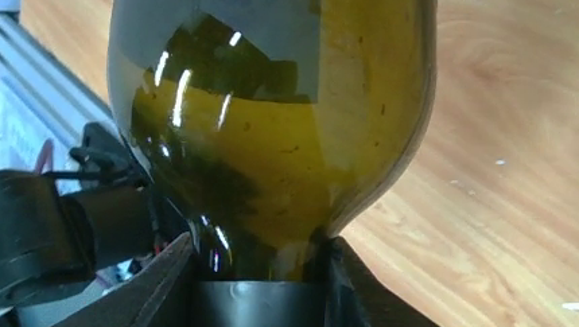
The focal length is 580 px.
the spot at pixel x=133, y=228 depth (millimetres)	429
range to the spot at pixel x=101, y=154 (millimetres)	490
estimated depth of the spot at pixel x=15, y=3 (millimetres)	621
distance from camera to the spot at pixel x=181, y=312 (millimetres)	113
